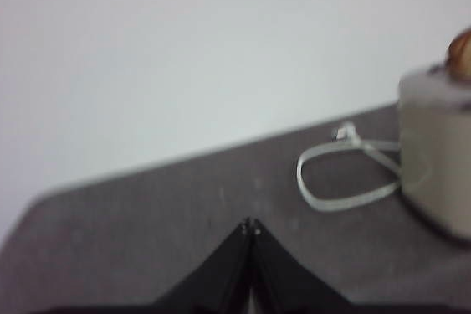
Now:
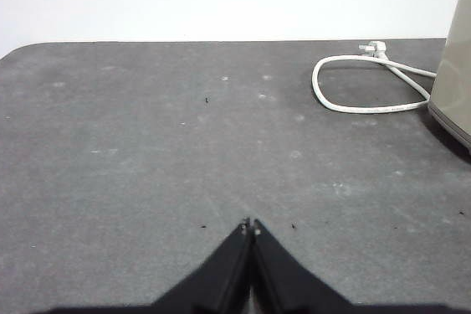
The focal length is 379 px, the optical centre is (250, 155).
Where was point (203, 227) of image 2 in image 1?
out of view
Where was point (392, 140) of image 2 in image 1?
[379, 230]
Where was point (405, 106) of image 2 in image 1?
[383, 190]
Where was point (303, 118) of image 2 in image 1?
[297, 223]
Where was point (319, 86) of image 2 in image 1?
[305, 184]
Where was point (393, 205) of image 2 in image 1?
hidden
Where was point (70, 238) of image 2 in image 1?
out of view
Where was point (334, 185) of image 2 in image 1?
hidden
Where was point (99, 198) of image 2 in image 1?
out of view
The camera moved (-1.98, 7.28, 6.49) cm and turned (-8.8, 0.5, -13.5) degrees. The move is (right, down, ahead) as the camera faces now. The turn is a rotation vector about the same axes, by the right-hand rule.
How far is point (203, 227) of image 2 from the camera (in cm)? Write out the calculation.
Match in image 1: out of view, so can't triangulate
Estimated depth ≈ 30.9 cm
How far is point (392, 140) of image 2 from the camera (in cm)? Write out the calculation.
Match in image 1: (379, 230)
Lens distortion: small
Corrected for the turn = (379, 230) rotated by (8.8, -0.5, 13.5) degrees = (359, 198)
Parallax in y = 198 − 140 = 58 px
Pixels from centre = 198 − 155 = 43 px
Depth = (focal length × move down − pixels from centre × move ahead) / parallax = (379 × 7.28 − 43 × 6.49) / 58 = (2759.12 − 279.07) / 58 = 2480.05 / 58 = 42.8 cm
